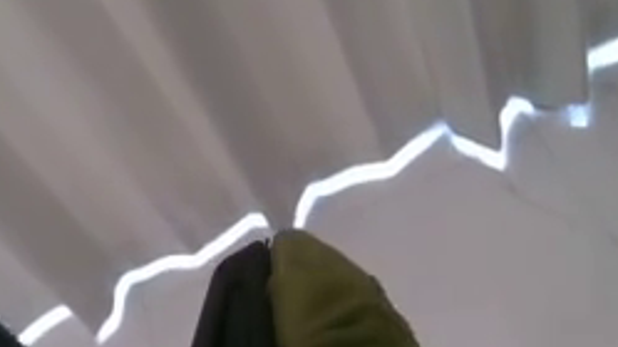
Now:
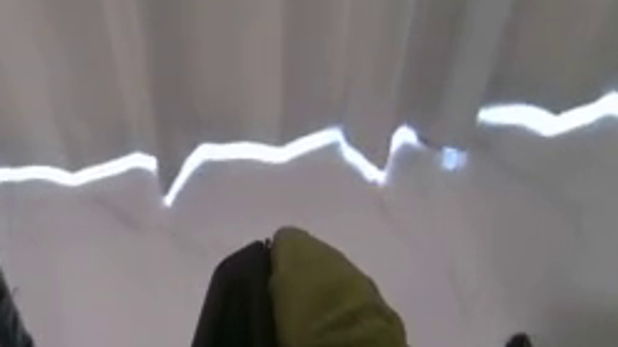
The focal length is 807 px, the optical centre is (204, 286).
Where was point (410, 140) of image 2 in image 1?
[525, 109]
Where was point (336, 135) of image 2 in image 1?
[441, 129]
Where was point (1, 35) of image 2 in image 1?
[83, 156]
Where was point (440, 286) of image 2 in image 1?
[604, 254]
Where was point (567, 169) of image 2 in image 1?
out of view
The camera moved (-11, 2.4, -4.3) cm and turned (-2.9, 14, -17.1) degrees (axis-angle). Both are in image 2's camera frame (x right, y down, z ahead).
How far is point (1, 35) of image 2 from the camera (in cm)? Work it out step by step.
Match in image 1: (83, 156)
Lens distortion: small
With the camera's turn undone = (83, 156) rotated by (2.9, -14, 17.1) degrees = (-75, 41)
Disparity in x = -75 − 1 = -76 px
Pixels from centre = -75 − 204 = -279 px
Depth = (focal length × move right − pixels from centre × move ahead) / disparity = (807 × (-11) − (-279) × (-4.3)) / (-76) = (-8877 − 1199.7) / (-76) = -10076.7 / (-76) = 132.6 cm
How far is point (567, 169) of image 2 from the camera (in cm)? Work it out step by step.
Match in image 1: out of view, so can't triangulate
Depth by eye ≈ 158.8 cm
